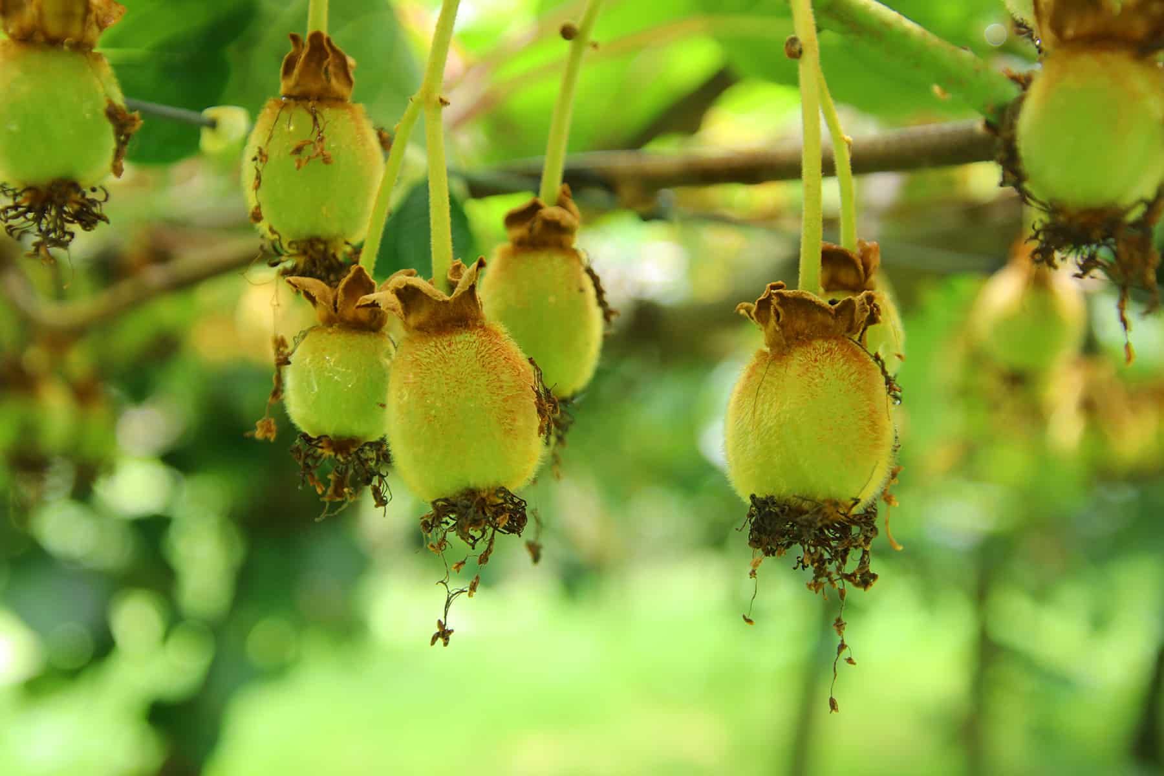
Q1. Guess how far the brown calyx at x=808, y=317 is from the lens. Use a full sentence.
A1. The z-distance from the camera to the brown calyx at x=808, y=317 is 21 cm.

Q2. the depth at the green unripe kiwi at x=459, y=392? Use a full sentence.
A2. In this image, the depth of the green unripe kiwi at x=459, y=392 is roughly 21 cm.

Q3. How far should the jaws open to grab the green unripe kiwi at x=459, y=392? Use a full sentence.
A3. From the image, the width of the green unripe kiwi at x=459, y=392 is estimated at 2 cm.

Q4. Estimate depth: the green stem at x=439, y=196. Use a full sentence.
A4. The range from the camera to the green stem at x=439, y=196 is 22 cm.

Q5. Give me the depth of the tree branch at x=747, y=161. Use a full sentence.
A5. The camera is separated from the tree branch at x=747, y=161 by 32 cm.

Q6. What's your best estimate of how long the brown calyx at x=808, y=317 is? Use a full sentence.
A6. The true length of the brown calyx at x=808, y=317, not its pixel size, is 2 cm.

